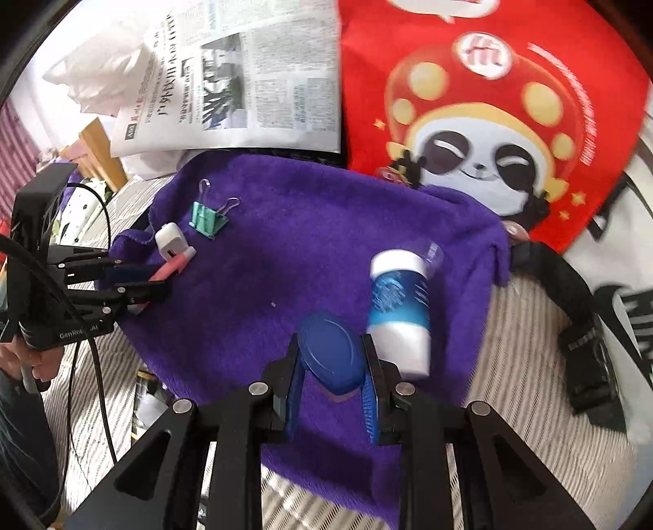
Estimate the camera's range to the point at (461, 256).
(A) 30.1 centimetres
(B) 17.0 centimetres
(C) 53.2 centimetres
B
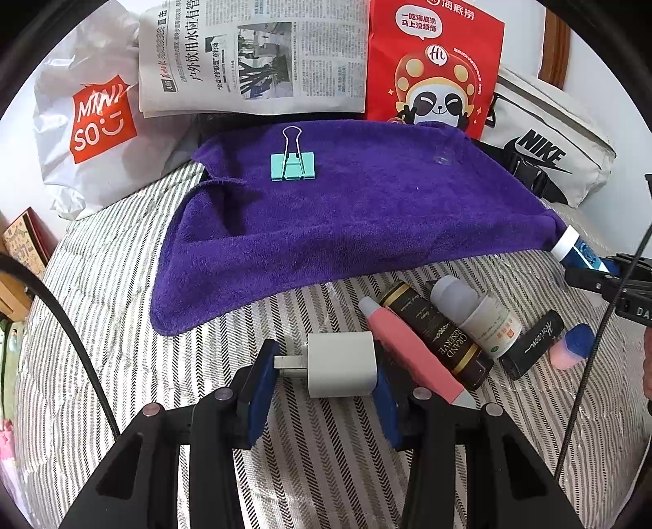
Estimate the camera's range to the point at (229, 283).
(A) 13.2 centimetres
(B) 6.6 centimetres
A
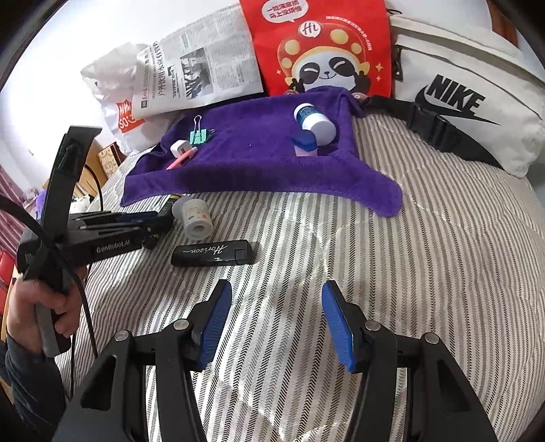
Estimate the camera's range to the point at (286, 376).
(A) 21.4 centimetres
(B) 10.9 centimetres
B
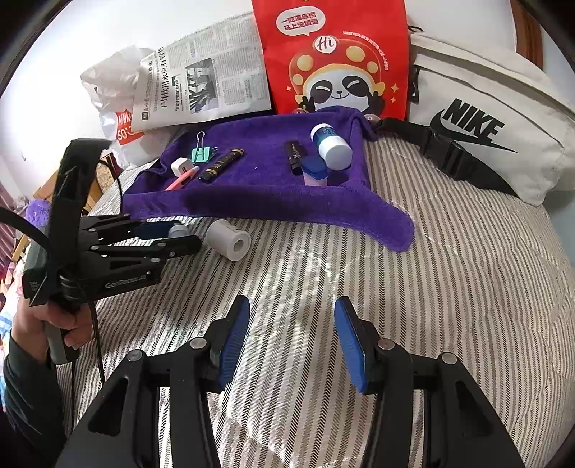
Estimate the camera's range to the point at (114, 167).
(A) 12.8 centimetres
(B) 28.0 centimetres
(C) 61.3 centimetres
C
